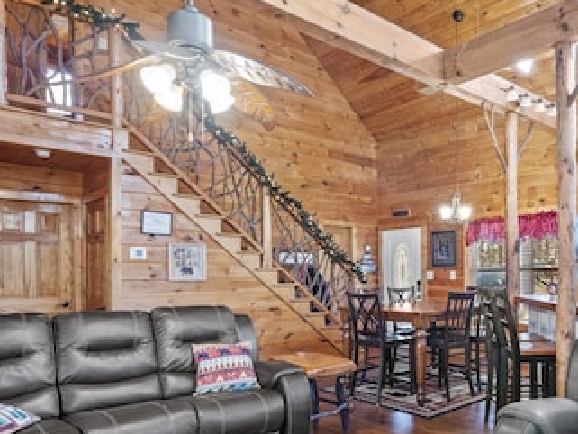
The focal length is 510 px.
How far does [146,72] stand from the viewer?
3.25 m

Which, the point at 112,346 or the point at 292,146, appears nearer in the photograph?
the point at 112,346

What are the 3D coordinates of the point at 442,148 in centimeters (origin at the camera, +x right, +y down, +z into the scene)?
(255, -110, 817)

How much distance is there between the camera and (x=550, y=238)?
21.7 ft

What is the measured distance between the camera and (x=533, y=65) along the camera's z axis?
6.38 meters

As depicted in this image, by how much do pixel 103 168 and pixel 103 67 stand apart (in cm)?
171

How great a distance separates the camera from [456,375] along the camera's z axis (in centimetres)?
603

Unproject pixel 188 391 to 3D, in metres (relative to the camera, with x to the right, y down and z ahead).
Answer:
(-0.66, 1.22, 3.61)

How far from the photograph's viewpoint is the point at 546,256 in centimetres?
668

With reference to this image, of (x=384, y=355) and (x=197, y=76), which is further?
(x=384, y=355)

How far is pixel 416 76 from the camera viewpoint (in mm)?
4154

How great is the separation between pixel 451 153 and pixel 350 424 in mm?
5240

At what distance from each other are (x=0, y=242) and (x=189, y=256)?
1.89 m

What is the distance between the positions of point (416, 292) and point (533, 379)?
14.8 ft

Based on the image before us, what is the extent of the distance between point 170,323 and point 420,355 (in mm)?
2477

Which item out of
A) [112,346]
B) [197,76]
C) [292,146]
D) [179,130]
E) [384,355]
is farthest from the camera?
[292,146]

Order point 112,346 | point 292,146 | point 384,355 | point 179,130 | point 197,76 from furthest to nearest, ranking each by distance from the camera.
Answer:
point 292,146 → point 179,130 → point 384,355 → point 112,346 → point 197,76

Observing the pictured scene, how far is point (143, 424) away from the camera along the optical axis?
300 cm

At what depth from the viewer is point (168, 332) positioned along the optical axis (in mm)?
3796

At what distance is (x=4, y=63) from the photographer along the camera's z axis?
5351 millimetres

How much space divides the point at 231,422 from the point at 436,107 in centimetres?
626

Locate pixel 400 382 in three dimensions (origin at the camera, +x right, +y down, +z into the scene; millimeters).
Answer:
(1243, 1830, 5328)

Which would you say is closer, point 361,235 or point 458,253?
point 458,253
